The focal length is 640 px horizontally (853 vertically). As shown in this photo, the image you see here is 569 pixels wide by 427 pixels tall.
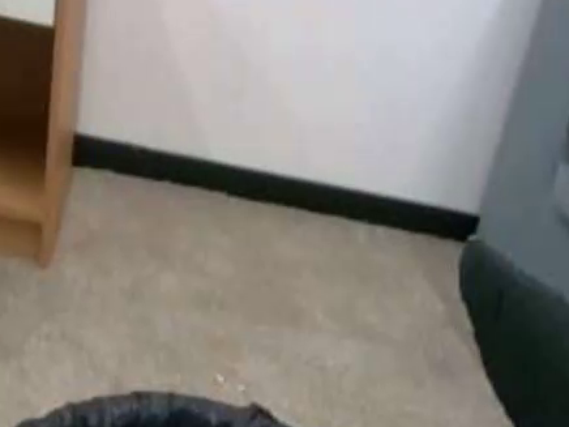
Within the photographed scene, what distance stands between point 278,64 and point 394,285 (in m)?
0.37

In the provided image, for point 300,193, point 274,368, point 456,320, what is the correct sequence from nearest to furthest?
point 274,368
point 456,320
point 300,193

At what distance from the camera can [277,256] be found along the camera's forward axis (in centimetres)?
113.1

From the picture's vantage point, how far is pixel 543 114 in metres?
1.23

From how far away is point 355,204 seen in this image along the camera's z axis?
1.32 m

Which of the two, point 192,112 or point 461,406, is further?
point 192,112

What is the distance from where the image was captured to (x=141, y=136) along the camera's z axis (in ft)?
3.95

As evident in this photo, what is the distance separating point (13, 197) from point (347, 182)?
2.179 feet

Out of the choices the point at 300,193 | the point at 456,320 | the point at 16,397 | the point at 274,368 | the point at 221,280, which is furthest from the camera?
the point at 300,193

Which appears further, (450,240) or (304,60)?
(450,240)

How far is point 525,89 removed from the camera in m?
1.29

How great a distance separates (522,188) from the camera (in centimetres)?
122.1

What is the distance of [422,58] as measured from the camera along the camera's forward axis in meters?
1.26

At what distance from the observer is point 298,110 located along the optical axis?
4.095 ft

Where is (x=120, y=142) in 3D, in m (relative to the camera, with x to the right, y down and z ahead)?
(-0.313, -0.102, 1.202)

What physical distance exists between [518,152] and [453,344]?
0.34 meters

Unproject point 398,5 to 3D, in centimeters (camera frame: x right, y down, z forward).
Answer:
(20.0, -28.0, 122.7)

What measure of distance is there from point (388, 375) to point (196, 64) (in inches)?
21.37

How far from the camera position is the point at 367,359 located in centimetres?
97.2

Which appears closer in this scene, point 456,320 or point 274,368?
point 274,368

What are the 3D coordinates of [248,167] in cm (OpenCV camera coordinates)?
(-7.2, -6.6, 126.4)

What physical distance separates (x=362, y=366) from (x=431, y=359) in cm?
12.9

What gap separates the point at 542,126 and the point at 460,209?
0.675ft
